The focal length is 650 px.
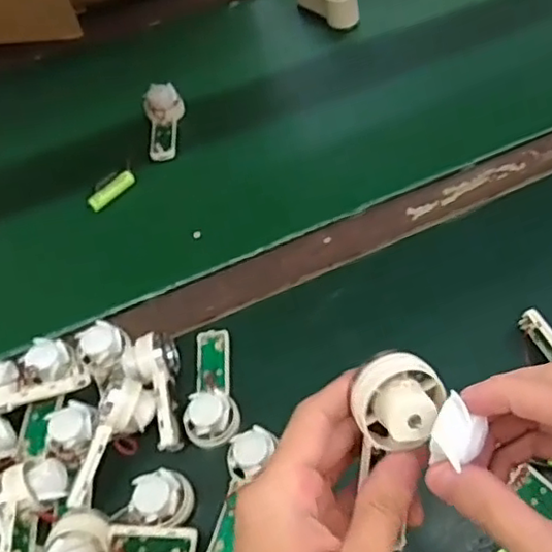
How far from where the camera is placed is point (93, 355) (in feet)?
1.789

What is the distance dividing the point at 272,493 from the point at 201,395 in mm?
262

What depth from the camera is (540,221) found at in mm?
617

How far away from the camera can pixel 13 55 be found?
2.658 ft

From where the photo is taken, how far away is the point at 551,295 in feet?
1.981

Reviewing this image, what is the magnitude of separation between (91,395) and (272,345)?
25.6 centimetres

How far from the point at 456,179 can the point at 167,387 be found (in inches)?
13.12

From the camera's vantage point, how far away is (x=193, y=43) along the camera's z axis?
843mm

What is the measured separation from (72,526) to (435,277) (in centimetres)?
42.2

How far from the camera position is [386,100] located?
898mm

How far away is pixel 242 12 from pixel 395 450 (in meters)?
0.717

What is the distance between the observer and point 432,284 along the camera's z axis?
2.305 ft

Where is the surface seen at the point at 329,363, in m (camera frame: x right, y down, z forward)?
(0.066, 0.100, 0.754)

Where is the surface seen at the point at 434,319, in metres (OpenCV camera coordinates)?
(0.180, 0.048, 0.709)

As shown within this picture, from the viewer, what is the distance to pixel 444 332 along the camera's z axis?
0.704 metres

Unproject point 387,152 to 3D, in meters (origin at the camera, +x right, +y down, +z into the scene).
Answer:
(0.166, -0.181, 0.930)

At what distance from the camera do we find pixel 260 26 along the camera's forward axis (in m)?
0.847

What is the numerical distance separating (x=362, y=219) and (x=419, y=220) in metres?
0.055
